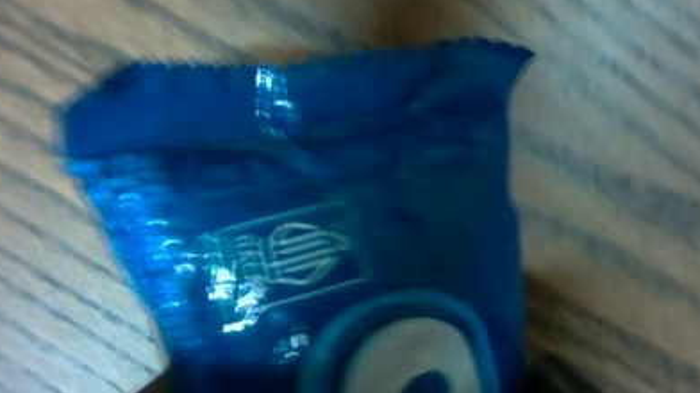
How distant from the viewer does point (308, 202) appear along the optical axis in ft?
0.234

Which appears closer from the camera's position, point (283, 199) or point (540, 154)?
point (283, 199)

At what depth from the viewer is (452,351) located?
7.6 centimetres

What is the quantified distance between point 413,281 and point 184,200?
0.098 ft

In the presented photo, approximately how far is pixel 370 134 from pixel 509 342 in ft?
0.116

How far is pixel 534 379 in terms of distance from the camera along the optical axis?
0.087 m

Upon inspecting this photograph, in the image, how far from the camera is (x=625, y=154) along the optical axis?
0.310 ft

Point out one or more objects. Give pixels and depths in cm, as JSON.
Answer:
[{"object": "blue packet", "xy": [320, 295], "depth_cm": 7.3}]

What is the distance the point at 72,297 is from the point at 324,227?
0.067 meters

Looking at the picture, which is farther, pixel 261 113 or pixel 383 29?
pixel 383 29

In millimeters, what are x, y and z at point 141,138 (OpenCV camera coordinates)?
(-25, -7, 70)

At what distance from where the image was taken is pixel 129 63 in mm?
101

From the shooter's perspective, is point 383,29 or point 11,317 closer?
point 383,29

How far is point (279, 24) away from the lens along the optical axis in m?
0.097

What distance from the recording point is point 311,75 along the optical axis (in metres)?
0.072

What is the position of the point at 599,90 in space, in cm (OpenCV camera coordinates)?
(4.1, -1.7, 9.3)

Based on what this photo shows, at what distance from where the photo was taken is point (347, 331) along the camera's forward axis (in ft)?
0.240
